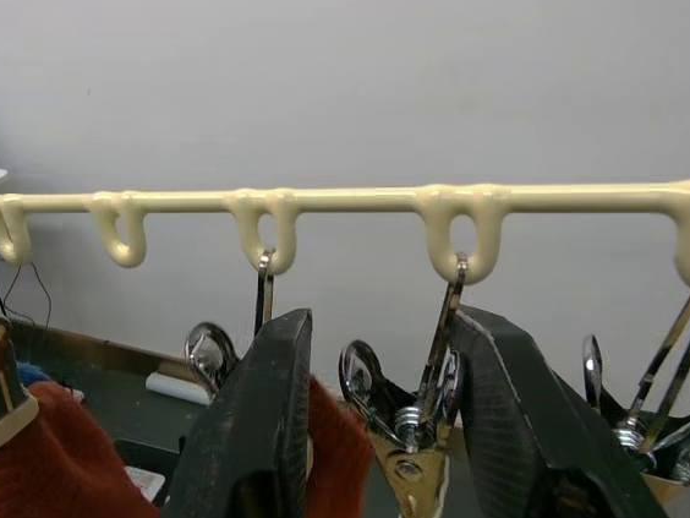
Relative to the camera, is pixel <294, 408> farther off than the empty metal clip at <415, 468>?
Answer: no
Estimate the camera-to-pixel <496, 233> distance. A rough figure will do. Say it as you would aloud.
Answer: eleven centimetres
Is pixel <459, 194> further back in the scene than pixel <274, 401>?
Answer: yes
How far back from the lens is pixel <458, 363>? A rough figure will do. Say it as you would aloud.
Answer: nine centimetres
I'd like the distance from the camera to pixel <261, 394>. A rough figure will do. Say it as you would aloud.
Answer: seven centimetres
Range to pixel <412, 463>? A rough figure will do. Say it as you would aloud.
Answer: eleven centimetres
